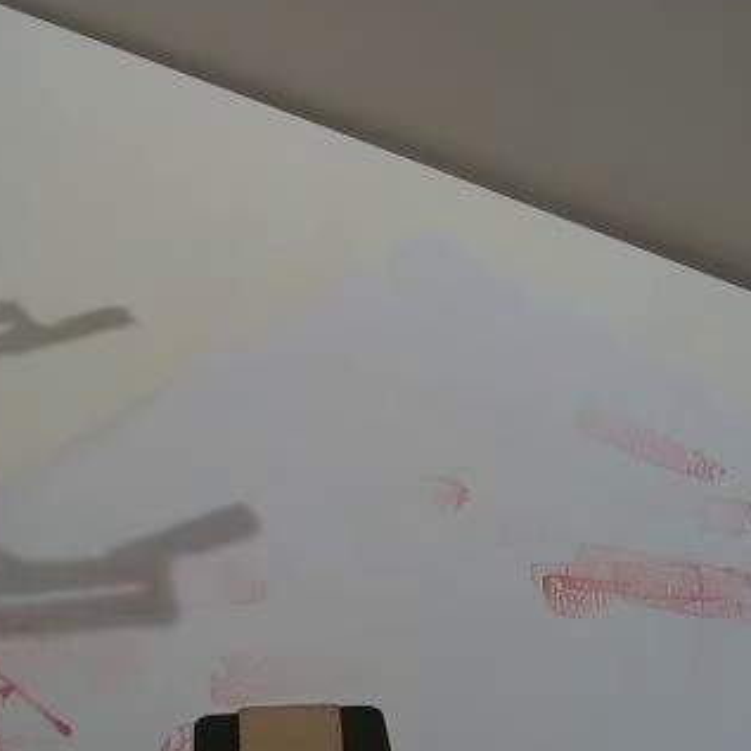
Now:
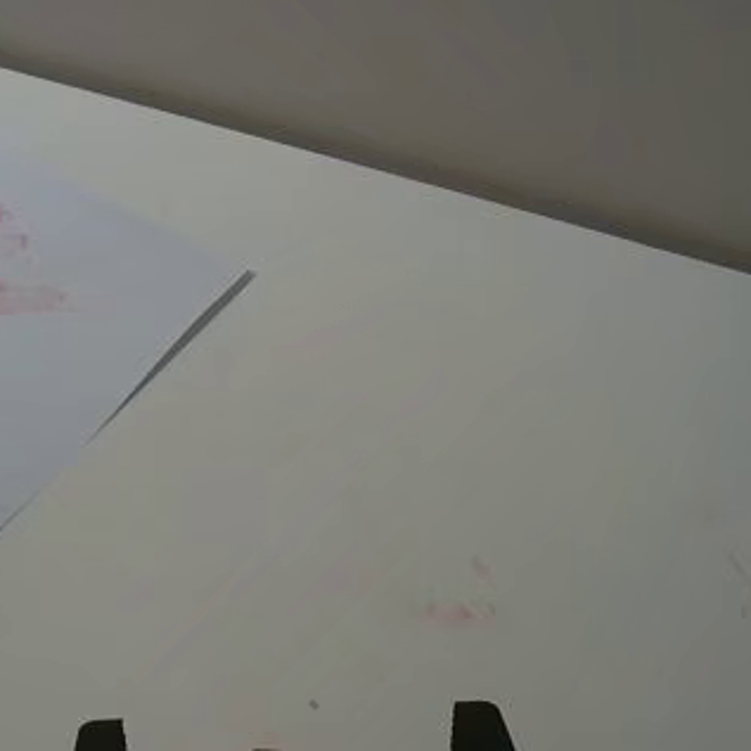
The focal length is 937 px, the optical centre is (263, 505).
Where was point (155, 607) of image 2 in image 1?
out of view
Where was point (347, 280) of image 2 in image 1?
out of view
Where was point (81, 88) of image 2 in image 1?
[745, 297]
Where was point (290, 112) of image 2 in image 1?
out of view
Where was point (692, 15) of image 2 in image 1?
out of view
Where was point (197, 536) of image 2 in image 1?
out of view
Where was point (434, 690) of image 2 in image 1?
out of view
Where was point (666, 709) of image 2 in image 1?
out of view
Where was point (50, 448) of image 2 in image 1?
out of view
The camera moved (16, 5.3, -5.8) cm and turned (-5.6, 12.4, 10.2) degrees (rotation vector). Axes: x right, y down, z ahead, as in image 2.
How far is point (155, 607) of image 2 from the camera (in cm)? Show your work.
Match in image 1: out of view, so can't triangulate
Estimated depth ~ 25.6 cm
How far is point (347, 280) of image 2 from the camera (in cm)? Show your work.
Match in image 1: out of view, so can't triangulate
Estimated depth ~ 33.5 cm
